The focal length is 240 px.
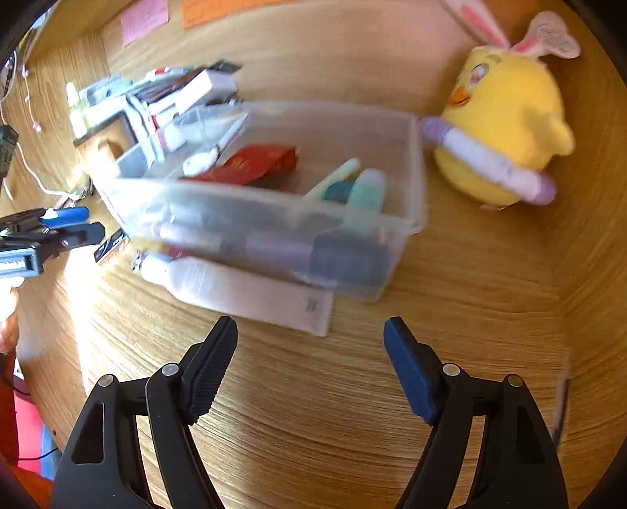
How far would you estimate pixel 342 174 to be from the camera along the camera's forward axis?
216 millimetres

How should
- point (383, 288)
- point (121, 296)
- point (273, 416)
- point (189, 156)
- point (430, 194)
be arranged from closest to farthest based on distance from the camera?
point (273, 416) → point (383, 288) → point (121, 296) → point (430, 194) → point (189, 156)

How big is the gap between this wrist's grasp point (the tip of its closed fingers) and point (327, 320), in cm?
1.8

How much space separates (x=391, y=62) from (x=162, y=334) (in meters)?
0.38

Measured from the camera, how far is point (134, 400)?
54 mm

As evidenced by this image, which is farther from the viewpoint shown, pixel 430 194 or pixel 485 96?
pixel 430 194

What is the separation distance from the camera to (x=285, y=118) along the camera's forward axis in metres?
0.22

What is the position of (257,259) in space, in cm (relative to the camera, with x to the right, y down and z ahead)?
(-3.5, 0.0, 16.2)

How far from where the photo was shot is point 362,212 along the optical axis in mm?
97

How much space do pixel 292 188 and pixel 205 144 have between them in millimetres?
153

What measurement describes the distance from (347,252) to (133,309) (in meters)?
0.17

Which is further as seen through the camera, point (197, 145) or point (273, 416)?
point (197, 145)

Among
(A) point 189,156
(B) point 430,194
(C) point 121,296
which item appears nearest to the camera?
(C) point 121,296

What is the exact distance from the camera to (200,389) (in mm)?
66

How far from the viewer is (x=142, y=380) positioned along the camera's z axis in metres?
0.06

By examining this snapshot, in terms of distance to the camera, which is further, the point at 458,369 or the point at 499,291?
the point at 499,291

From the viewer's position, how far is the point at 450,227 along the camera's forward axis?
0.625ft

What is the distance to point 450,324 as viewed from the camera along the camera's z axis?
13.7 cm

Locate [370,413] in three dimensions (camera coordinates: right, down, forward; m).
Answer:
(0.033, 0.083, 0.109)

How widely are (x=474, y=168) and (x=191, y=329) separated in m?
0.24

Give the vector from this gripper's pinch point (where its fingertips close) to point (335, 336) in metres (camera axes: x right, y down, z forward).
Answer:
(0.015, 0.009, 0.011)

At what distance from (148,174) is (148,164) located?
0.035 feet

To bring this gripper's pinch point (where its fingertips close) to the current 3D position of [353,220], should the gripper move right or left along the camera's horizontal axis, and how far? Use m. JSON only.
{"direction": "right", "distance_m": 0.018}

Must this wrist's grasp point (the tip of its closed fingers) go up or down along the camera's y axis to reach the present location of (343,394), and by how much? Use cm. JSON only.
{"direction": "down", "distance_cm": 3.7}

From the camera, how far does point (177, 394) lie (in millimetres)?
60

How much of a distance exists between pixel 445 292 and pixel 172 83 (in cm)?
43.5

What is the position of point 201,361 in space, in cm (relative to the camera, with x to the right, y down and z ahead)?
(-3.8, 3.6, 7.5)
